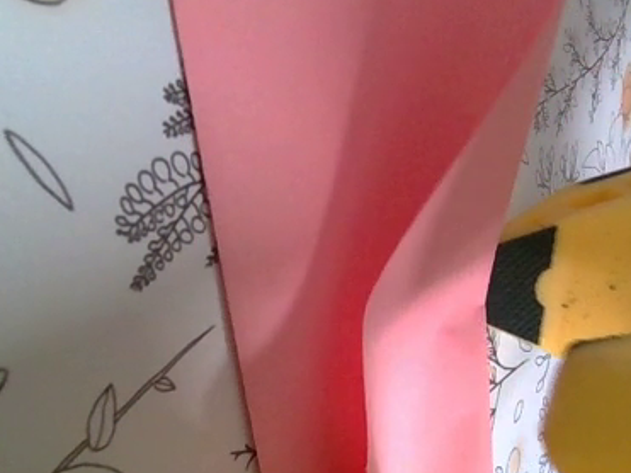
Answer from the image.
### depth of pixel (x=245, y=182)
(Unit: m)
roughly 0.080 m

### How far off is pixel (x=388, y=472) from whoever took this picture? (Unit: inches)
roughly 3.9 in

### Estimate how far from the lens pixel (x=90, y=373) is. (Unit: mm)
roughly 65 mm

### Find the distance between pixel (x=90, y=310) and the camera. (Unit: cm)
roughly 6.5 cm

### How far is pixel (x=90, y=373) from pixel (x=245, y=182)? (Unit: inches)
roughly 1.1 in

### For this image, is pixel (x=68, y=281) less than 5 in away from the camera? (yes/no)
yes

